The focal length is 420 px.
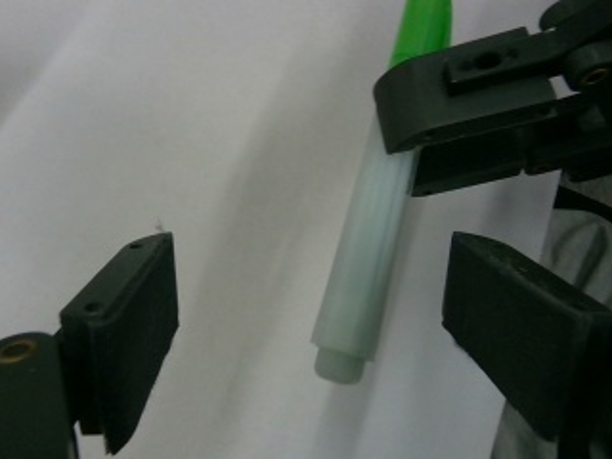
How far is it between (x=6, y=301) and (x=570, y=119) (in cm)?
21.8

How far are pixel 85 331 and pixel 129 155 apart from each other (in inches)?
5.78

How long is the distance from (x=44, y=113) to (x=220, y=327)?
5.32 inches

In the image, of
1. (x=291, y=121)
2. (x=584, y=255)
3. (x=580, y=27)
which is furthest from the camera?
(x=584, y=255)

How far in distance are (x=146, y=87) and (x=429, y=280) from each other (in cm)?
16.6

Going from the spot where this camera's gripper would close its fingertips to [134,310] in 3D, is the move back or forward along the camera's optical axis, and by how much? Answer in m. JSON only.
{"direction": "back", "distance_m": 0.041}

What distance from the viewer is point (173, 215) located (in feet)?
0.605

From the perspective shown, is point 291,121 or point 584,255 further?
point 584,255

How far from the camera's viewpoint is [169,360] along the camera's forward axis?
165 mm

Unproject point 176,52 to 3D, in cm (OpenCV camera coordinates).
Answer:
(-6.8, -9.3, 21.3)

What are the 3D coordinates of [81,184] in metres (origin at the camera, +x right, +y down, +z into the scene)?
(-0.103, -0.021, 0.184)

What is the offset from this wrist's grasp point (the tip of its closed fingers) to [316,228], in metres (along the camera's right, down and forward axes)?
(0.003, -0.008, 0.077)

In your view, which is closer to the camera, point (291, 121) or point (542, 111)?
point (542, 111)

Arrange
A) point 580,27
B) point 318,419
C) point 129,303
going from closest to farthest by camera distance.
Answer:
point 129,303 → point 580,27 → point 318,419

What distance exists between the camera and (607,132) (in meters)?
0.130

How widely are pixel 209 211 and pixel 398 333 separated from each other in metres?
0.099

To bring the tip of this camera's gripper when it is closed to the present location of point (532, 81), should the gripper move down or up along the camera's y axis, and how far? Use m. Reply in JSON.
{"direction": "up", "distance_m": 0.043}

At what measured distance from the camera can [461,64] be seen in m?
0.105

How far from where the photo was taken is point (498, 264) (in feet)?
0.279

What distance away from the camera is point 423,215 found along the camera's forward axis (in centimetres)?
20.0

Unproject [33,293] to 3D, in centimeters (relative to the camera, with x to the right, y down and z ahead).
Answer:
(-11.5, 2.7, 16.6)

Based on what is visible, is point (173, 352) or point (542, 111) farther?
point (173, 352)

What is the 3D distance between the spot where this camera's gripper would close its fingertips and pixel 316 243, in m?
0.075

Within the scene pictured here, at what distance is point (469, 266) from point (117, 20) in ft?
0.718

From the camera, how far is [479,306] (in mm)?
91

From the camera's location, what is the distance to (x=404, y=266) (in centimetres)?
19.0

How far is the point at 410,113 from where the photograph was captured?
4.24 inches
